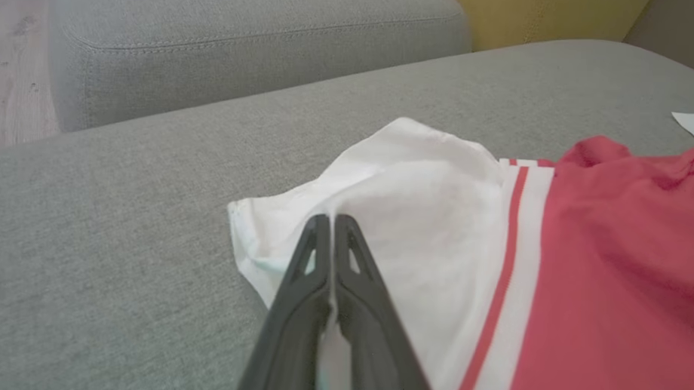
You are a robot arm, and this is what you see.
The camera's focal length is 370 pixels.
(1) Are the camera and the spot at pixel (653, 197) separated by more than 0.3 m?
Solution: no
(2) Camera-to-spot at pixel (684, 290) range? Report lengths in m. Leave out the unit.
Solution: 0.131
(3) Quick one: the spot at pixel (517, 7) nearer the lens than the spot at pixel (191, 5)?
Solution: no
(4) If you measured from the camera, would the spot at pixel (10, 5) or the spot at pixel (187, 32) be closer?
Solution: spot at pixel (187, 32)
